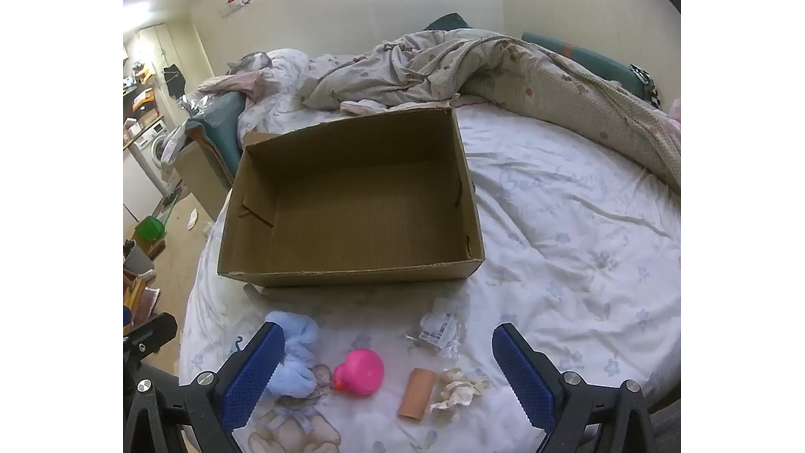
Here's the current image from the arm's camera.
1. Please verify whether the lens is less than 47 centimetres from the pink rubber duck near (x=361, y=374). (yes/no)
yes
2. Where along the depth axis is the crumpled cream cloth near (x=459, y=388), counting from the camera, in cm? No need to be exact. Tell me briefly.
Roughly 17 centimetres from the viewpoint.
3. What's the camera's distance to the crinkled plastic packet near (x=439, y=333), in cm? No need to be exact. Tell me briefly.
The depth is 23 centimetres.
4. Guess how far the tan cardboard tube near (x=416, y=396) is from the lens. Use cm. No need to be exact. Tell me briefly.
19 centimetres from the camera.
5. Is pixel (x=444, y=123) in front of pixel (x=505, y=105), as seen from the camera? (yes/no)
yes
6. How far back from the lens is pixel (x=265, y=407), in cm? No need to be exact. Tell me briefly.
Maybe 19 centimetres.
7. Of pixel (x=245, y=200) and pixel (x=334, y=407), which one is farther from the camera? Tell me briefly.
Probably pixel (x=245, y=200).
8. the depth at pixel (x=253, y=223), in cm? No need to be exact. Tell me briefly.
Maybe 31 centimetres.
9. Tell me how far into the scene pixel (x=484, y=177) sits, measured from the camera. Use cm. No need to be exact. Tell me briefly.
That's 40 centimetres.
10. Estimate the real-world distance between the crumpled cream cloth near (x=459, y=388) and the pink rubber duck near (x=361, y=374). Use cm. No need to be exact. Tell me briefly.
I'd say 9 centimetres.
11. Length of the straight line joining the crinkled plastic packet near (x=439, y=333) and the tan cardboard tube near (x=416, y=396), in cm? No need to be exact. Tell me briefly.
Straight line: 7 centimetres.
